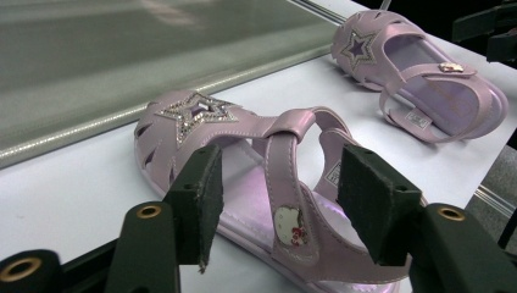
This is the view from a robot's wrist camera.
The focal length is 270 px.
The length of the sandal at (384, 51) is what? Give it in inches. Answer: Around 6.5 in.
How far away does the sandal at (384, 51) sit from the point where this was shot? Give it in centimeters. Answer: Around 25.9 cm.
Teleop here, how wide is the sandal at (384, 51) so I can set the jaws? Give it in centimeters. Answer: Around 7.7 cm.
